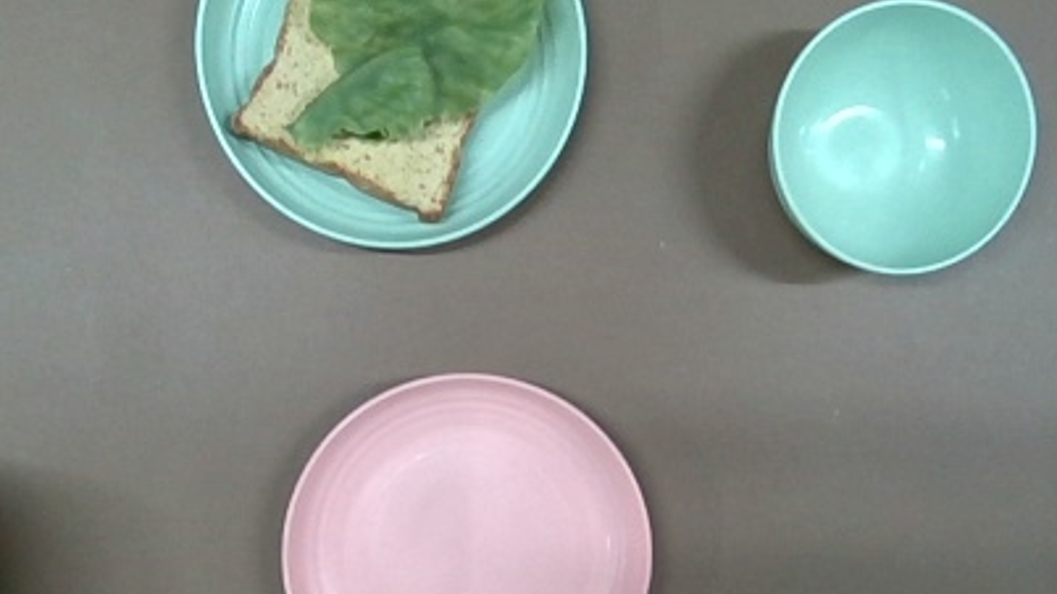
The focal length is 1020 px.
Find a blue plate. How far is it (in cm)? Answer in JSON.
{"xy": [521, 132], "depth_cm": 54.0}
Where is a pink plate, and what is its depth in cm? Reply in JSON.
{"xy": [469, 545], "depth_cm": 57.1}
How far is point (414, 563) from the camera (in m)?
0.57
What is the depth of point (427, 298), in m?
0.56
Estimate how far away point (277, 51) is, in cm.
51.8
